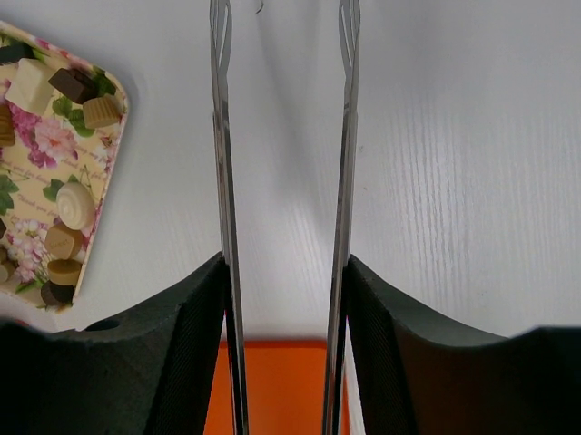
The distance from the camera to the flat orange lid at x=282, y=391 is 12.3 in.
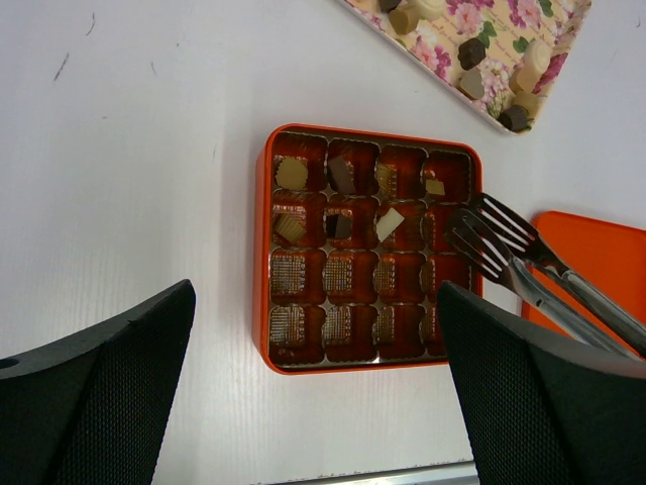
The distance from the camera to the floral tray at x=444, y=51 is 15.3 in.
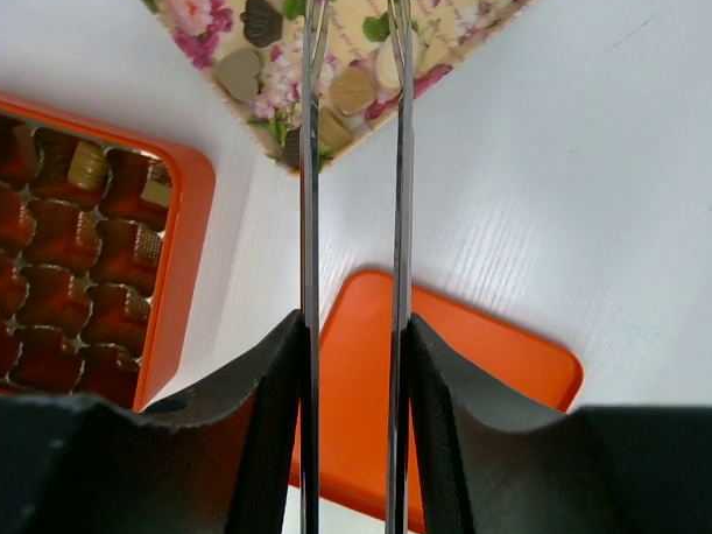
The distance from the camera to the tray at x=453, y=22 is 10.8 in.
